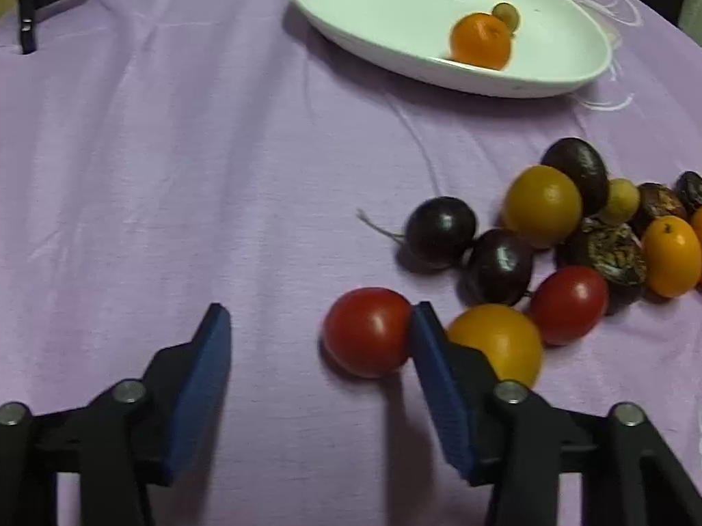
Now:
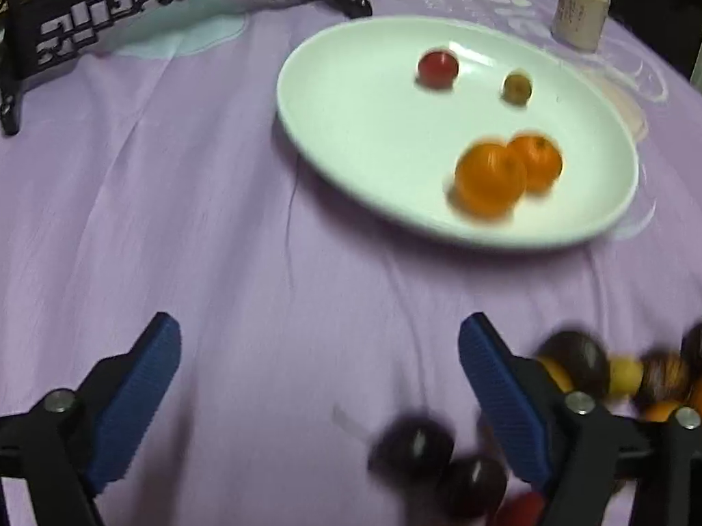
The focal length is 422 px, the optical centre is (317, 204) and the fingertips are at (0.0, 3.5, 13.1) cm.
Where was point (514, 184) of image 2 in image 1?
[499, 47]
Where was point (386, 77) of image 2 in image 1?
out of view
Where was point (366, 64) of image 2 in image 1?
out of view
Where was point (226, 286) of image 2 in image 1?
[253, 123]
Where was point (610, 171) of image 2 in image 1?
[587, 56]
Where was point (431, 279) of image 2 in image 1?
[435, 121]
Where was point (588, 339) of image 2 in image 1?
[585, 146]
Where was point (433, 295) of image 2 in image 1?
[438, 131]
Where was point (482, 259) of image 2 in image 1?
[479, 106]
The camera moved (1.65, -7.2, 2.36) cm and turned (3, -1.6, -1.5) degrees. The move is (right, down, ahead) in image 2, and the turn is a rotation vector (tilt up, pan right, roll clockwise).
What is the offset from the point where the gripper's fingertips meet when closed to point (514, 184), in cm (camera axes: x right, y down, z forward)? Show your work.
Same point in image 1: (499, 47)
Lens distortion: too large to triangulate
Depth by eye ≈ 20.3 cm
Right of the camera ≈ 10.3 cm
Down from the camera ≈ -1.0 cm
From the fingertips = (right, down, depth) - fingertips = (10.3, -1.0, 20.3) - (0.0, 3.5, 13.1) = (10.3, -4.5, 7.2) cm
Between the fingers? no
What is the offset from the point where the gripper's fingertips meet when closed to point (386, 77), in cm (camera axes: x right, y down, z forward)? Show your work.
Same point in image 1: out of view, so can't triangulate
Depth by eye ≈ 32.2 cm
Right of the camera ≈ 5.5 cm
Down from the camera ≈ -10.1 cm
From the fingertips = (right, down, depth) - fingertips = (5.5, -10.1, 32.2) - (0.0, 3.5, 13.1) = (5.5, -13.6, 19.1) cm
Between the fingers? no
